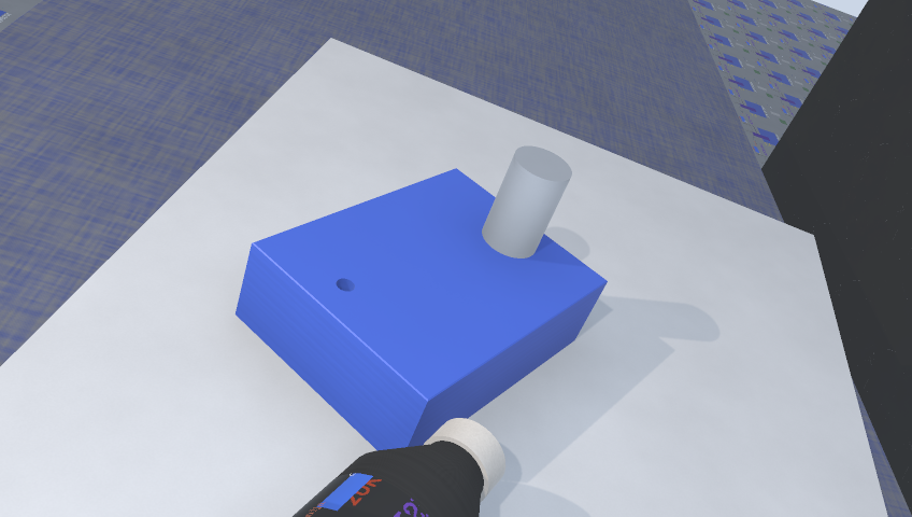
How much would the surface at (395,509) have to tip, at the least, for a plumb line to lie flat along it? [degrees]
89

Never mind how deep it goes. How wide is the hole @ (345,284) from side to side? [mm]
8

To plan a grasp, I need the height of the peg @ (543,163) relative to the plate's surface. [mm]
46

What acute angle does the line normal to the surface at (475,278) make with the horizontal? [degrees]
90

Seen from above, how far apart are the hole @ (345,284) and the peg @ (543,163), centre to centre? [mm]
100

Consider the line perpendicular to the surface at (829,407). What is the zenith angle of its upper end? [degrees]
0

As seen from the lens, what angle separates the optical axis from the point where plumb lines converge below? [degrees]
55

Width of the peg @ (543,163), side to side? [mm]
29

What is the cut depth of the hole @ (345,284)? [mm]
6

